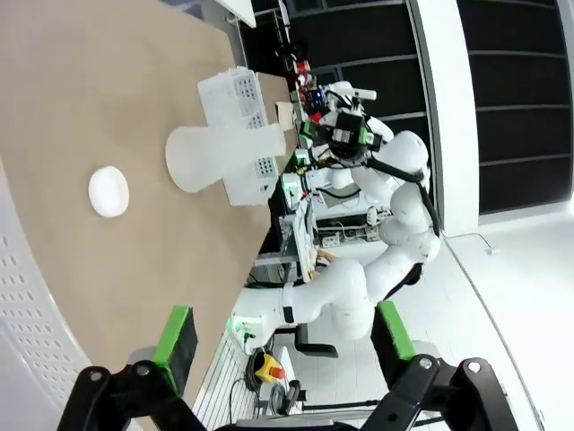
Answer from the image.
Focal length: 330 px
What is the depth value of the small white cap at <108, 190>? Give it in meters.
0.303 m
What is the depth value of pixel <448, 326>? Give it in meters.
2.937 m
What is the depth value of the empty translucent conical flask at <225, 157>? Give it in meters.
0.445 m
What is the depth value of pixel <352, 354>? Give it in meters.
3.015 m
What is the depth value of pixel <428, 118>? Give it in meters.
3.966 m
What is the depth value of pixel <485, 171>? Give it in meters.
3.977 m
